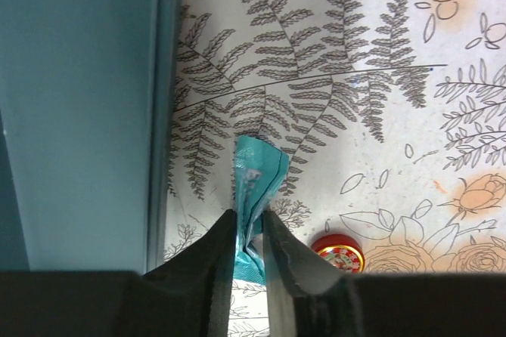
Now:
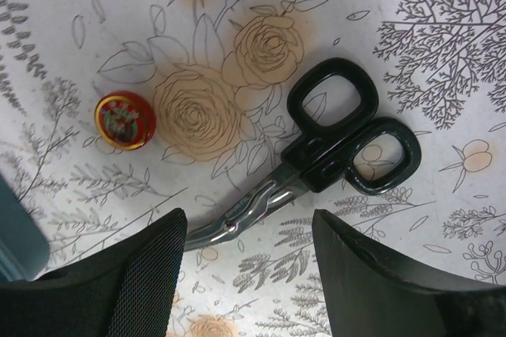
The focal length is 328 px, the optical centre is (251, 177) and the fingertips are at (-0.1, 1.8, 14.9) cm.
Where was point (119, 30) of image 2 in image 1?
[385, 200]
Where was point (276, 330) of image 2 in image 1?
out of view
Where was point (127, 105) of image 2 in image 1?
[355, 257]
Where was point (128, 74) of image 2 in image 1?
[364, 228]
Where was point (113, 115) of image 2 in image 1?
[336, 257]
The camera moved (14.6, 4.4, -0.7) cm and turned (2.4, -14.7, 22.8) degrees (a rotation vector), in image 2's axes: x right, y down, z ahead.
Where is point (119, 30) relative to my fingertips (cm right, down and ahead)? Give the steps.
In image 1: (385, 200)
Lens distortion: small
With the camera's turn undone = (385, 200) rotated by (-2.4, 14.7, -22.8) degrees = (496, 138)
Parallax in x = 496 − 119 = 377 px
Pixels from centre = 496 − 251 = 245 px
Depth = (focal length × move right − pixels from centre × move ahead) / parallax = (328 × 14.6 − 245 × (-0.7)) / 377 = (4788.8 − (-171.5)) / 377 = 4960.3 / 377 = 13.2 cm
Right of the camera = (x − centre x) × depth / focal length = (119 − 251) × 13.2 / 328 = -5.3 cm
Down from the camera = (y − centre y) × depth / focal length = (30 − 177) × 13.2 / 328 = -5.9 cm
From the fingertips = (right, down, depth) − fingertips = (-5.3, -5.9, 13.2) − (-0.1, 1.8, 14.9) = (-5.2, -7.7, -1.7) cm
If I closed now, would that point be between the fingertips? no
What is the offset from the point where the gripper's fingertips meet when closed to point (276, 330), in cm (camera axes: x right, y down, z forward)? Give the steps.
In image 1: out of view, so can't triangulate
Estimated depth ≈ 20.0 cm
Right of the camera = (x − centre x) × depth / focal length = (276 − 251) × 20.0 / 328 = 1.5 cm
Down from the camera = (y − centre y) × depth / focal length = (330 − 177) × 20.0 / 328 = 9.3 cm
From the fingertips = (right, down, depth) − fingertips = (1.5, 9.3, 20.0) − (-0.1, 1.8, 14.9) = (1.6, 7.5, 5.1) cm
If I closed now, would that point be between the fingertips? no
